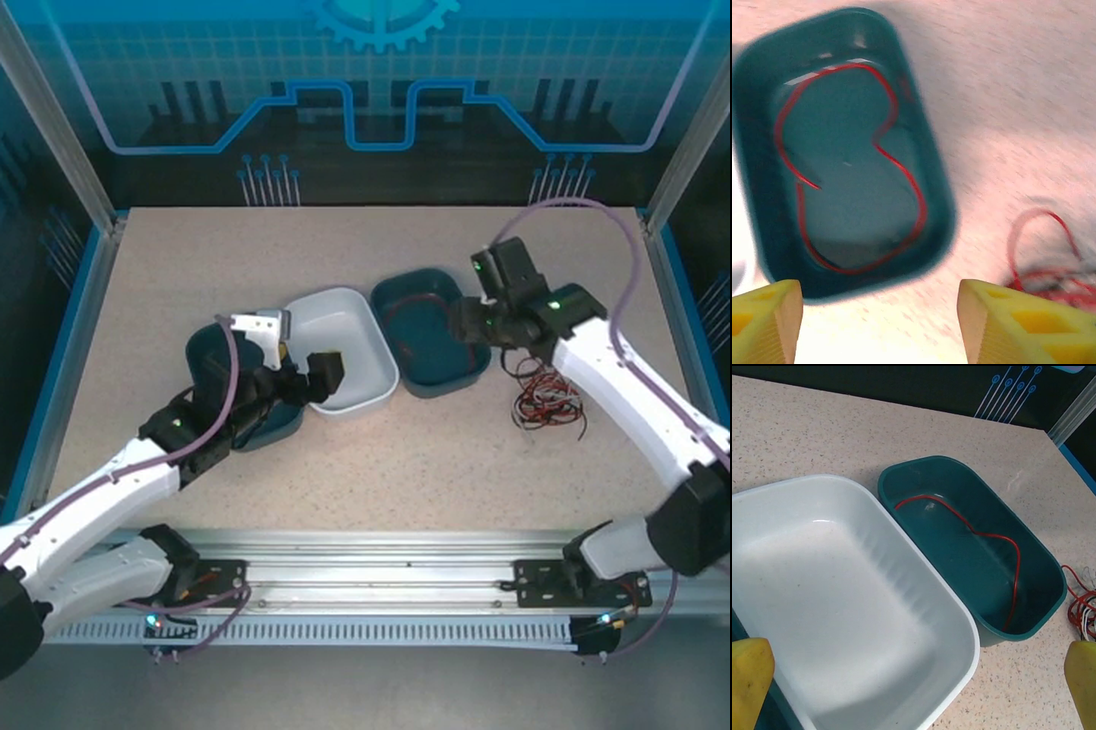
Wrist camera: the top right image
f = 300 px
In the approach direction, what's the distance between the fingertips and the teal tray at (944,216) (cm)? 13.9
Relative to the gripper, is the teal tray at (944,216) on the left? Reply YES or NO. NO
